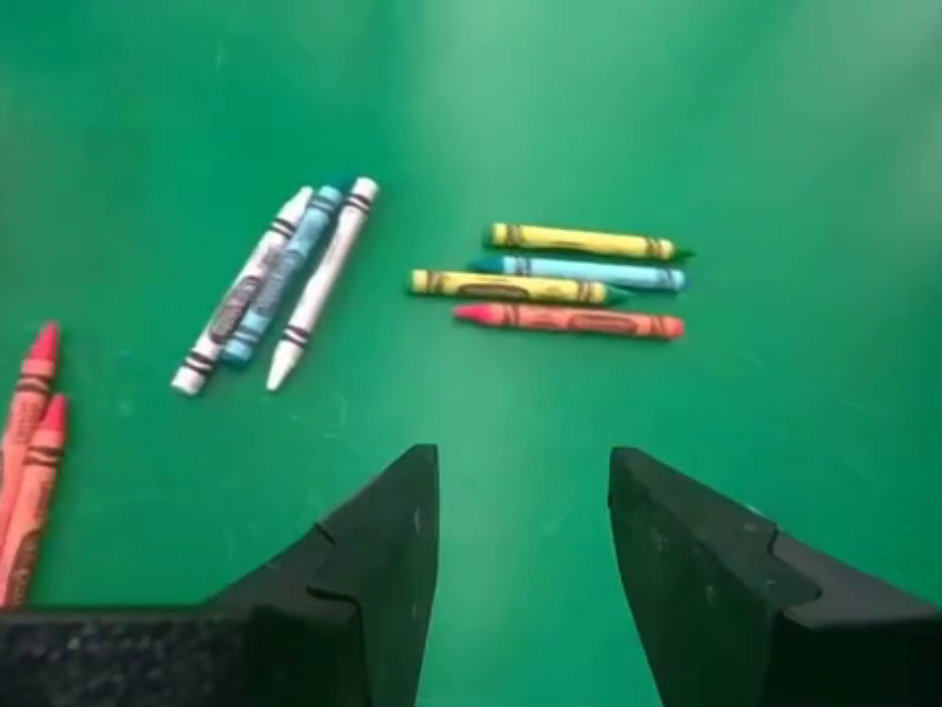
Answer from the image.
If this image were rotated 180 degrees, which side of the orange crayon seen at (x=38, y=369) would the gripper be on, right or left?
Answer:
Left
Scanning the photo from the right edge inward, does the orange crayon seen at (x=38, y=369) show up earlier than the yellow-green crayon seen at (x=509, y=288)?
Answer:
No
